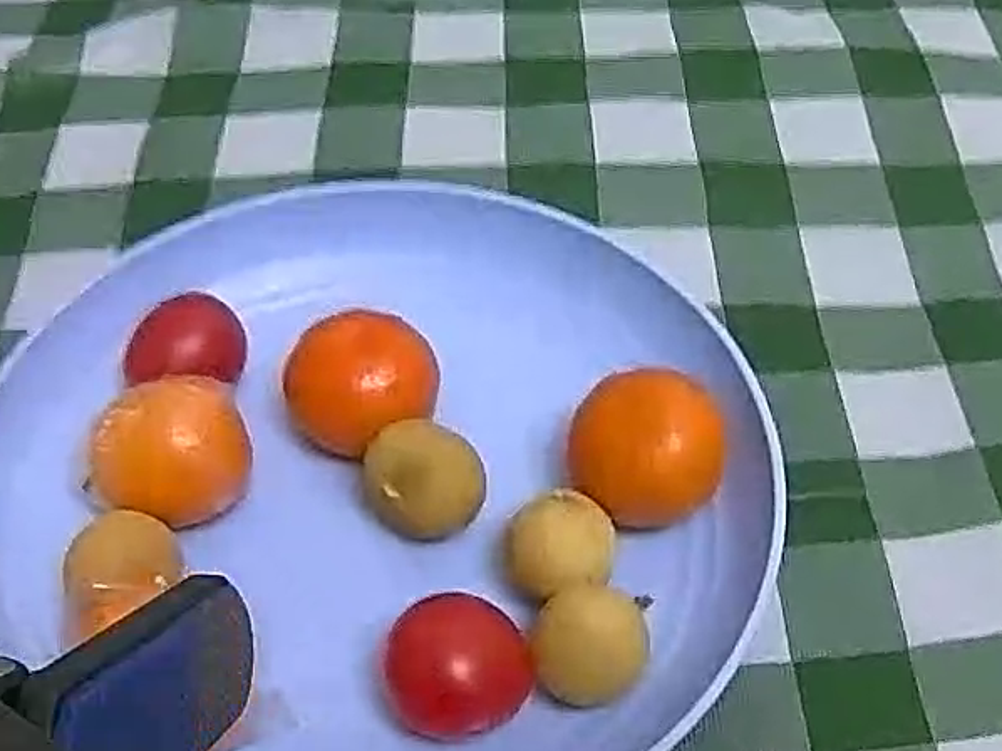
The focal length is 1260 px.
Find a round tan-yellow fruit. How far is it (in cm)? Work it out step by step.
Position in the image: (423, 480)
Edges: (366, 452), (479, 509)
Span in pixels = √((479 − 366)² + (509 − 452)²) = 127 px
Actual span ≈ 3.0 cm
Distance = focal length × actual span / span in pixels = 1260 × 3.0 / 127 = 29.8 cm
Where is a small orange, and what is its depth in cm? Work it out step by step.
Position in the image: (647, 443)
Edges: (588, 396), (708, 495)
Span in pixels = √((708 − 588)² + (495 − 396)²) = 156 px
Actual span ≈ 3.7 cm
Distance = focal length × actual span / span in pixels = 1260 × 3.7 / 156 = 29.9 cm
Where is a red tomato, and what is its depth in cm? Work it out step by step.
Position in the image: (451, 654)
Edges: (439, 594), (473, 732)
Span in pixels = √((473 − 439)² + (732 − 594)²) = 142 px
Actual span ≈ 3.0 cm
Distance = focal length × actual span / span in pixels = 1260 × 3.0 / 142 = 26.6 cm
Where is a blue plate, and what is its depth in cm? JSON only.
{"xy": [525, 305], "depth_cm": 34.7}
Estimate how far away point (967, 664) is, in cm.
28.3
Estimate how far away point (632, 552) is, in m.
0.295
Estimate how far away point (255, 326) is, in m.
0.336
